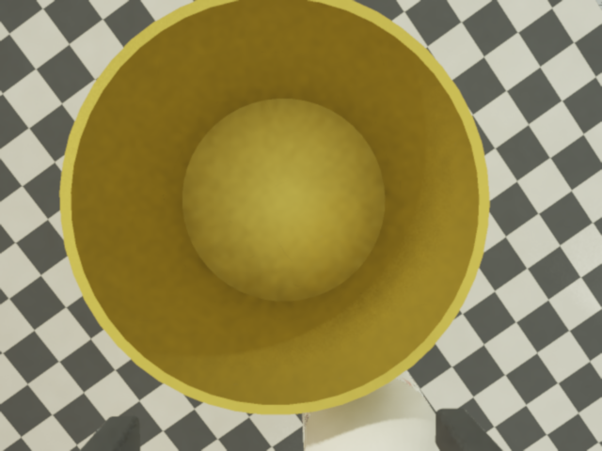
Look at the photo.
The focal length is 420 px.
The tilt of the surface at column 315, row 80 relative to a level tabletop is 87 degrees.
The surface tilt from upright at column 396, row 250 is 3 degrees.
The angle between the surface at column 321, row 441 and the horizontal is 59 degrees.
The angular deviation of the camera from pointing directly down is 5 degrees.
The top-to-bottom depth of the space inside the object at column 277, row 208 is 127 mm.
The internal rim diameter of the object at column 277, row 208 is 142 mm.
